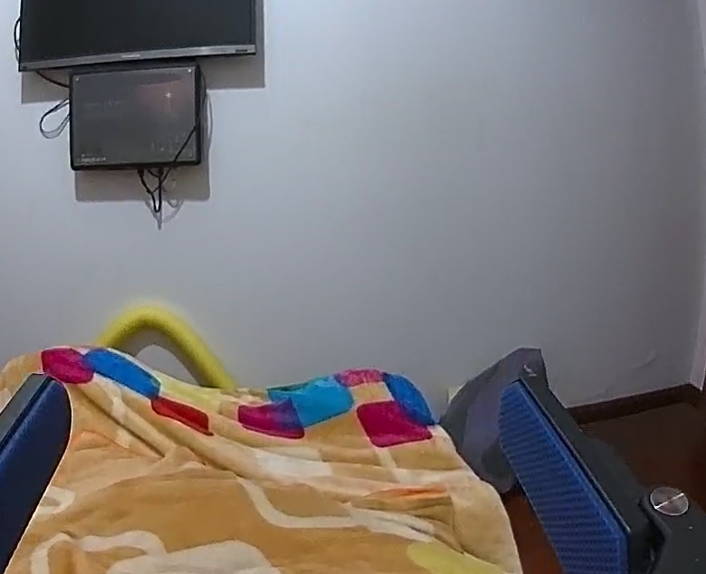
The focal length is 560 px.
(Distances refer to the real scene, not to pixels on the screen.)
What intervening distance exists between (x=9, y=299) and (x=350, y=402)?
1243mm

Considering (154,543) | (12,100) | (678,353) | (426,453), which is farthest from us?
(678,353)

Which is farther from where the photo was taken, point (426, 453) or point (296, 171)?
point (296, 171)

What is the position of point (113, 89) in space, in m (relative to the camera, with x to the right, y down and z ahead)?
(-0.671, -0.556, 1.408)

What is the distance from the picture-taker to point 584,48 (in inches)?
65.89

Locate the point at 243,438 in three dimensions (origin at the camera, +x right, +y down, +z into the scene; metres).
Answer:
(-0.180, 0.259, 0.914)

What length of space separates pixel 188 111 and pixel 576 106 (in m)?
1.250

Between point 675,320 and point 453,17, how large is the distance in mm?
1431

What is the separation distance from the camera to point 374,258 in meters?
1.709

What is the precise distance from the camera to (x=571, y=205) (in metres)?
1.782

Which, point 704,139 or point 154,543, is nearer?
point 154,543

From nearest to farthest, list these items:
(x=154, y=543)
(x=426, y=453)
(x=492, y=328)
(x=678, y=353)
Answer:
(x=154, y=543), (x=426, y=453), (x=492, y=328), (x=678, y=353)

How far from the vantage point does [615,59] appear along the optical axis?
1700mm

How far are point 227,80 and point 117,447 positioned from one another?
1.144 m

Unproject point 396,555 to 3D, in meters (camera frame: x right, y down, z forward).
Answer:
(0.052, 0.279, 0.534)

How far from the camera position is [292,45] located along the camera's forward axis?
153.3 centimetres

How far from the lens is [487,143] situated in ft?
5.537

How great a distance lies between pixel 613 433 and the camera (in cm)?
189.7

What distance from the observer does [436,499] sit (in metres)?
0.710

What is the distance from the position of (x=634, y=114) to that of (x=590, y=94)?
20.3 cm

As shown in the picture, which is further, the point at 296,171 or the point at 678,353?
the point at 678,353

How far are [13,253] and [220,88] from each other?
84.3 centimetres

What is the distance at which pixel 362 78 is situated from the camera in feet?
5.201
